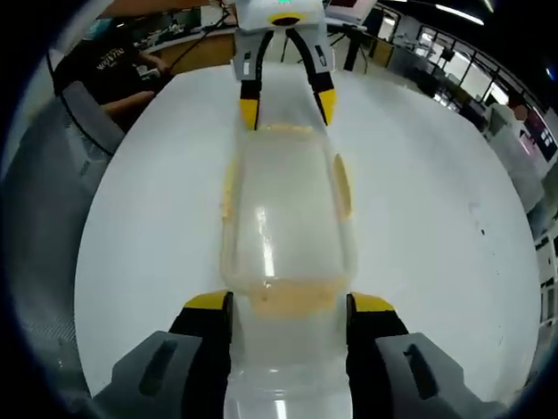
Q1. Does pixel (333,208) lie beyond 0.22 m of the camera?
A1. no

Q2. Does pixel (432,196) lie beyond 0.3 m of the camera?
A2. no

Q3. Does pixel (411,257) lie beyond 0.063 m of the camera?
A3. yes

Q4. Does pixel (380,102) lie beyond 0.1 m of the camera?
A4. yes

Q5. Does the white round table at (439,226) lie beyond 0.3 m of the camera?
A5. no

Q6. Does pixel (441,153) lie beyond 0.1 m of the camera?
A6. yes

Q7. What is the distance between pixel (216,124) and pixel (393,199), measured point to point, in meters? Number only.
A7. 0.246

